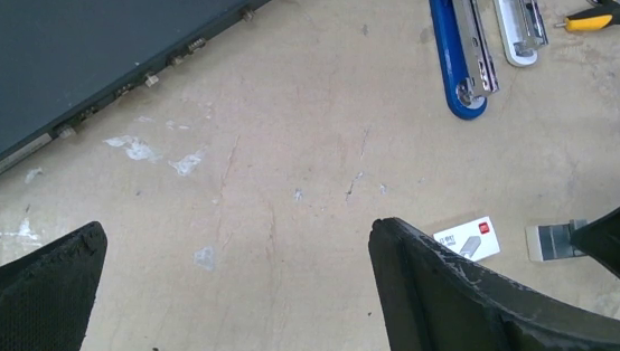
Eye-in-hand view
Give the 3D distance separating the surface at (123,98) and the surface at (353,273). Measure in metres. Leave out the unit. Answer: 0.218
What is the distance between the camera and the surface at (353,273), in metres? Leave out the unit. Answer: 0.378
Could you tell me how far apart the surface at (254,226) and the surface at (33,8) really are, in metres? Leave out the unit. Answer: 0.212
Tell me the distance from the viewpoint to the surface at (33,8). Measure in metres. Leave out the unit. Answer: 0.291
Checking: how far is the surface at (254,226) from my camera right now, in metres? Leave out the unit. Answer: 0.360
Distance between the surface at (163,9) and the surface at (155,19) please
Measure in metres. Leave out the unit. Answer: 0.010
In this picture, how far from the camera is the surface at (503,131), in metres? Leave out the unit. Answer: 0.442
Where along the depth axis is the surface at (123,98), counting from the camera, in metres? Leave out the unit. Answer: 0.343
